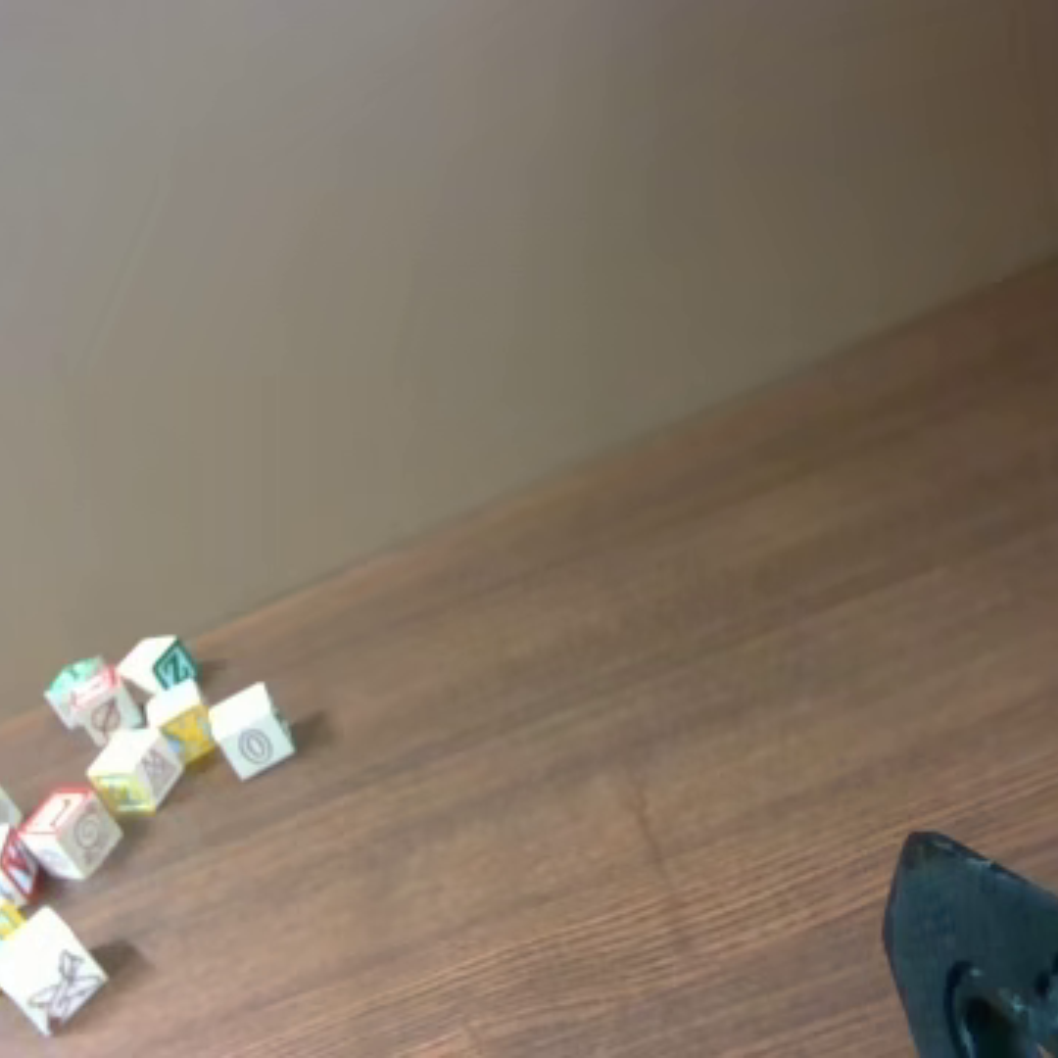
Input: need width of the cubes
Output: 0.040m
